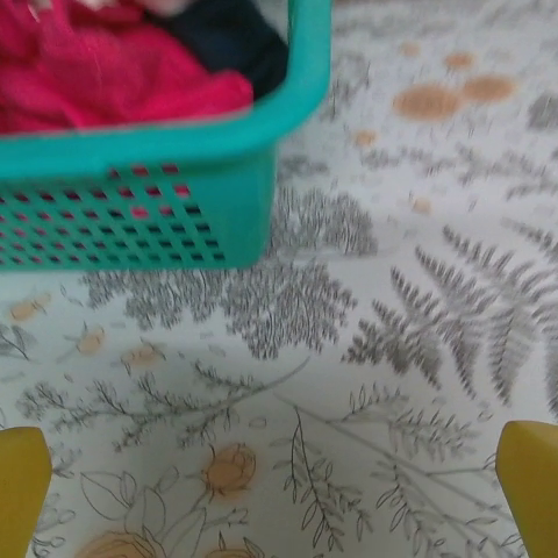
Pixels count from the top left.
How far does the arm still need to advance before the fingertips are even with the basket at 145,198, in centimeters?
9.2 centimeters.
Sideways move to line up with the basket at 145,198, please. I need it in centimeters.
4.5 centimeters left.
